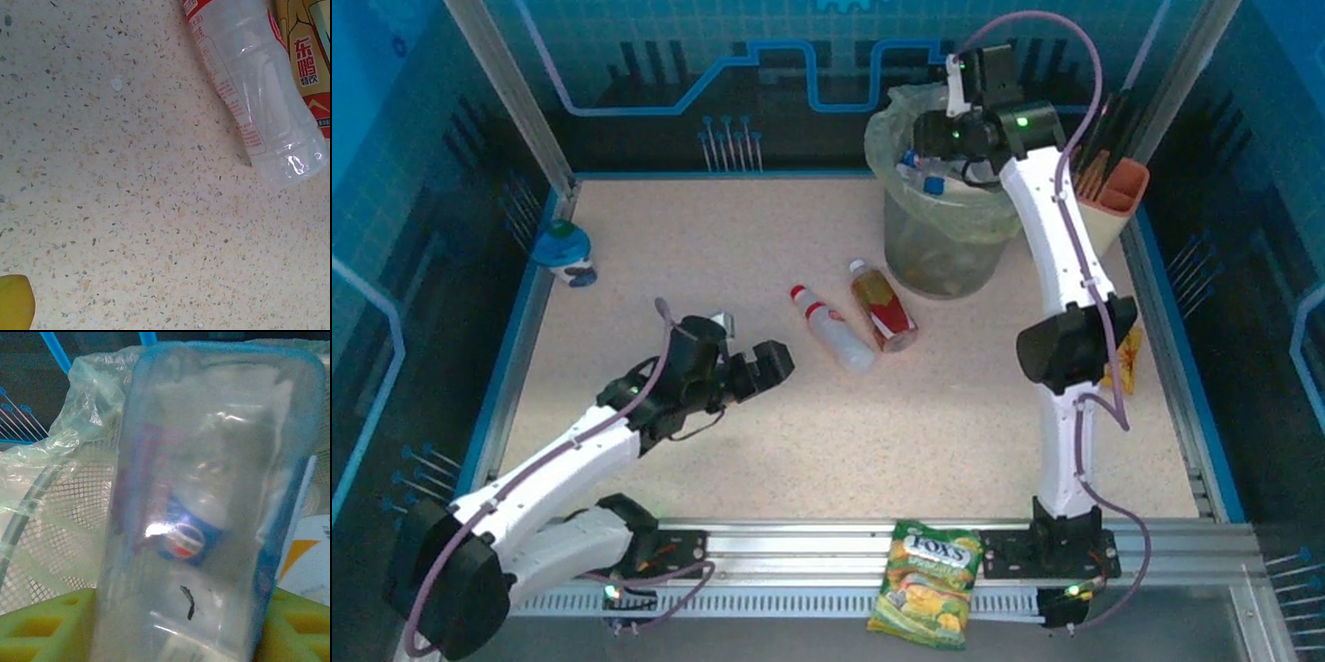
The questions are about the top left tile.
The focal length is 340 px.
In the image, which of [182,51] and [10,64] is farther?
[182,51]

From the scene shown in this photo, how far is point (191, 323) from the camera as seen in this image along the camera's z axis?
233mm

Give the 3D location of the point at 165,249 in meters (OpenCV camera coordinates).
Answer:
(0.000, 0.056, 0.224)

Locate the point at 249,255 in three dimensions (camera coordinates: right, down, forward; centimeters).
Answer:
(6.8, 7.3, 26.6)

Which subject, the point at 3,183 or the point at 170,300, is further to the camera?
the point at 170,300

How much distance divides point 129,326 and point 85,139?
4.59 inches

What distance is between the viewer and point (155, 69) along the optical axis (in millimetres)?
224

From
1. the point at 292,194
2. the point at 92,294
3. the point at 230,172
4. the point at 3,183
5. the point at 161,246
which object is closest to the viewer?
the point at 3,183

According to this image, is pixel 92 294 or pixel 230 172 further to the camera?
pixel 230 172

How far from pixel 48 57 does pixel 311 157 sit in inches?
6.71

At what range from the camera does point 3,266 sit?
17.3 cm

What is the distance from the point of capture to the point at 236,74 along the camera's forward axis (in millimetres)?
211

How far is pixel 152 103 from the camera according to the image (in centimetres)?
22.2

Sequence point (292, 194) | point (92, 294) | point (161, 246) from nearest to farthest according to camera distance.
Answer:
point (92, 294) → point (161, 246) → point (292, 194)

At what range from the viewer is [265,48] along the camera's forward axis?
0.21 meters

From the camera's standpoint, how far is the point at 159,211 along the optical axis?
0.22 metres

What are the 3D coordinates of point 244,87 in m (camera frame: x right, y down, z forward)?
(0.051, -0.049, 0.212)

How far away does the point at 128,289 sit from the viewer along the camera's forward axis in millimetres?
208

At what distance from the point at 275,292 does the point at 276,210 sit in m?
0.07

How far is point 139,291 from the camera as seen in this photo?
0.21 m

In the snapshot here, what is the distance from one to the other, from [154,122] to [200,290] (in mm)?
122

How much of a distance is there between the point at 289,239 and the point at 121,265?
0.16 meters

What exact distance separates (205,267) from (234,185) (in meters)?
0.07
